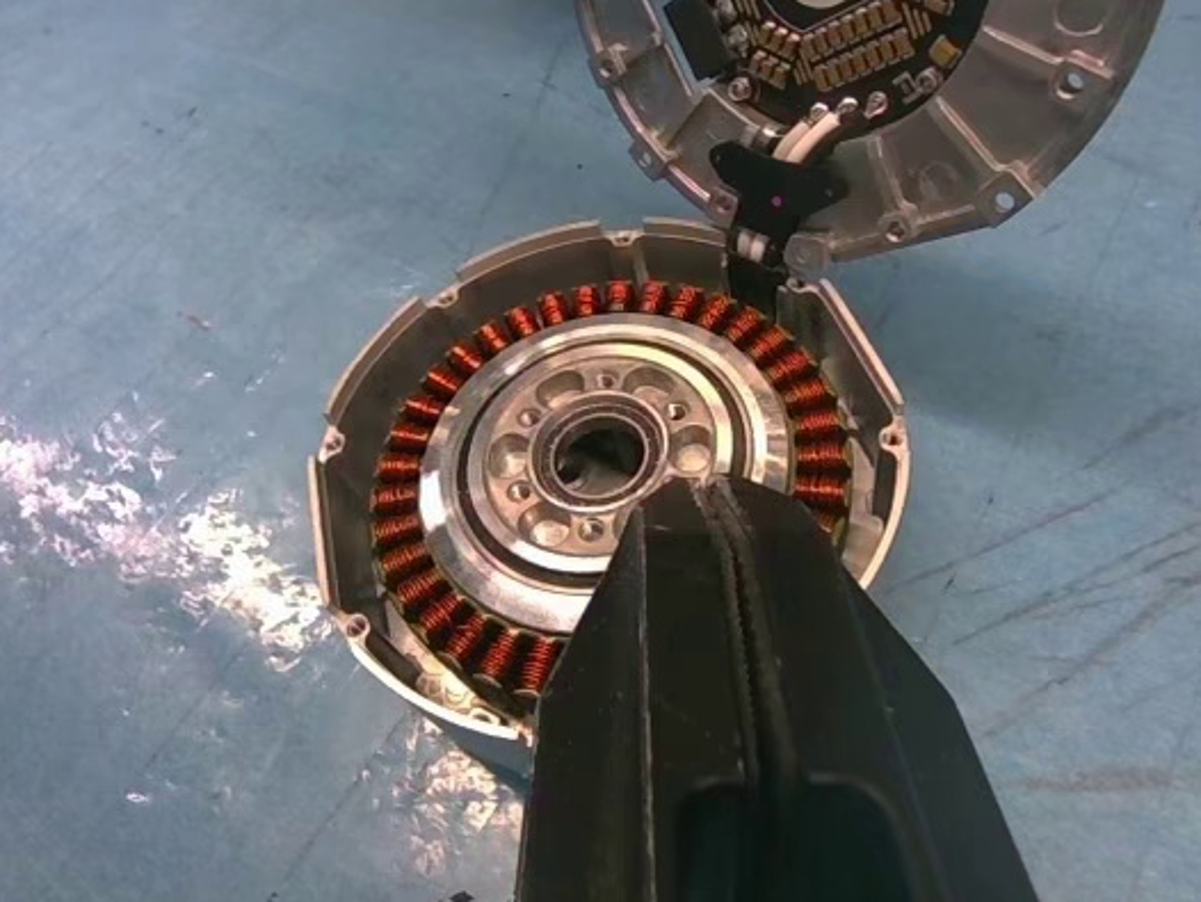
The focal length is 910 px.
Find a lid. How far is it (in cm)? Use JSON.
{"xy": [925, 14], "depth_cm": 12.8}
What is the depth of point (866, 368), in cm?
14.4
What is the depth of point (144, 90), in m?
0.29
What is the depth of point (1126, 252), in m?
0.19
